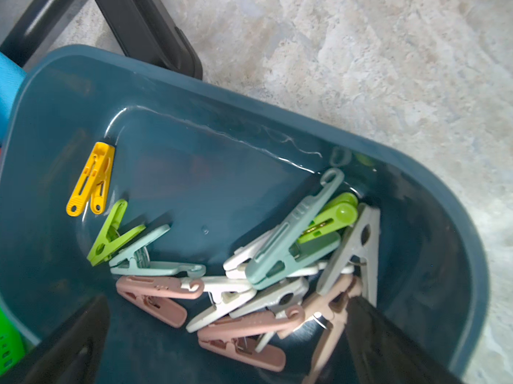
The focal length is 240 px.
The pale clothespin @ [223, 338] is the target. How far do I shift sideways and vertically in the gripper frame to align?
Move 6mm to the left and 73mm down.
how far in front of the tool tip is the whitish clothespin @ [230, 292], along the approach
About 52mm along the axis.
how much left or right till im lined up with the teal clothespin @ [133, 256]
Looks like 75mm to the left.
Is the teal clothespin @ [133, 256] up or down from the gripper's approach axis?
Move down.
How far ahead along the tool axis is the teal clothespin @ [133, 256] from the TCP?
Around 77mm forward.
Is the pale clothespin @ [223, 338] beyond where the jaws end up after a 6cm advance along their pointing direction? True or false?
False
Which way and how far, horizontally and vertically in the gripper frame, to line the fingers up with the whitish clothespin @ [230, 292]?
Shift 2mm to the left and 56mm down.
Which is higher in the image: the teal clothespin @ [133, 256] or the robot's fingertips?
The teal clothespin @ [133, 256] is higher in the image.
